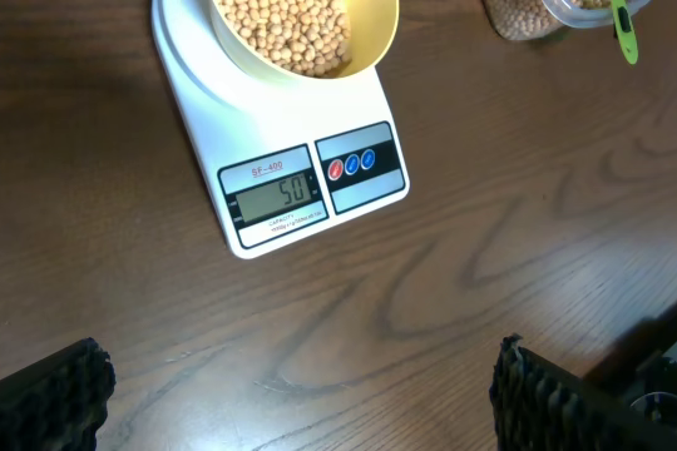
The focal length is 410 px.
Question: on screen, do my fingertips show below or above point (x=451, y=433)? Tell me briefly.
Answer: The fingertips appear above point (x=451, y=433) in the picture.

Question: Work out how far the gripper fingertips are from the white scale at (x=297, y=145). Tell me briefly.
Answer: 0.211 meters from the fingertips.

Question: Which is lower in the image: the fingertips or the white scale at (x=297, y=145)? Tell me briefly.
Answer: In the image, the fingertips appear lower than the white scale at (x=297, y=145).

